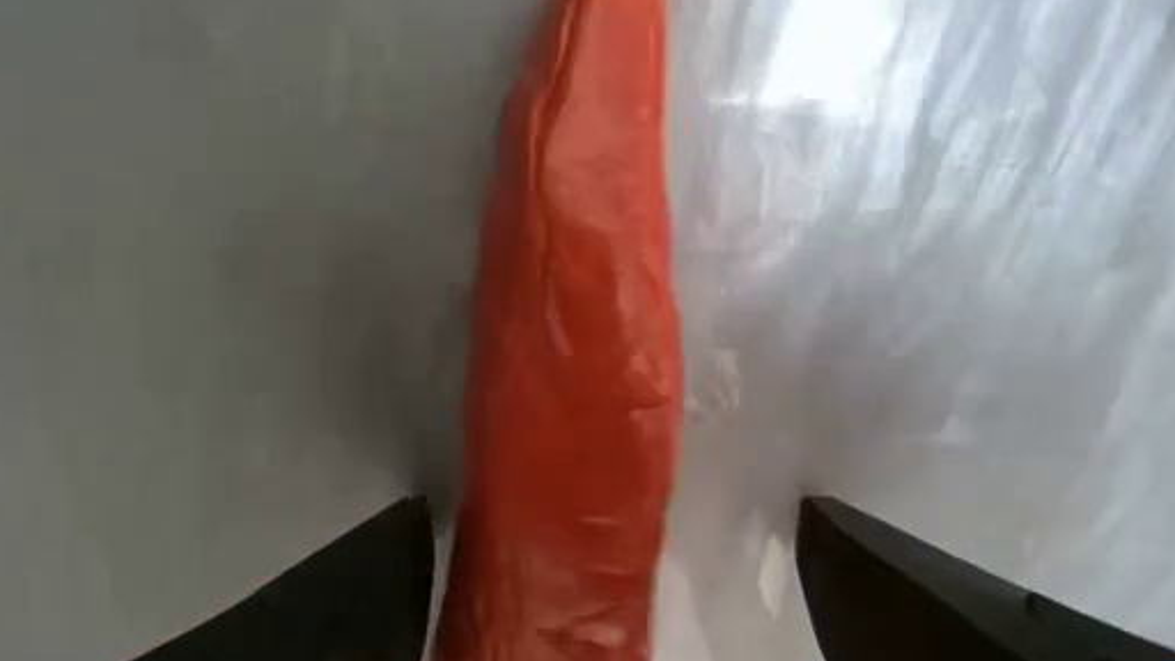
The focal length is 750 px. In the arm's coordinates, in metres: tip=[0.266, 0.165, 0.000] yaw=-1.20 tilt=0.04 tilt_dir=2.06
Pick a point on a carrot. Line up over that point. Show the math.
Carrot: pixel (572, 425)
Spot straight below the gripper: (611, 531)
Error right in the picture ≈ -0.006 m
Error up in the picture ≈ 0.021 m
Picture right, in the arm's axes = (cos(yaw), sin(yaw)) = (cos(-1.20), sin(-1.20)) = (0.362, -0.932)
Picture up, in the arm's axes = (-sin(yaw), cos(yaw)) = (0.932, 0.362)
Move = error right * picture right + error up * picture up = -0.006 * (0.362, -0.932) + 0.021 * (0.932, 0.362) = (0.017, 0.013) m
Goal = tip + move = (0.266, 0.165) + (0.017, 0.013) = (0.283, 0.178) m
Length of the move = sqrt(0.017^2 + 0.013^2) = 0.021 m
Lined up already (within 0.02 m)? 0.021 >= 0.02, so no
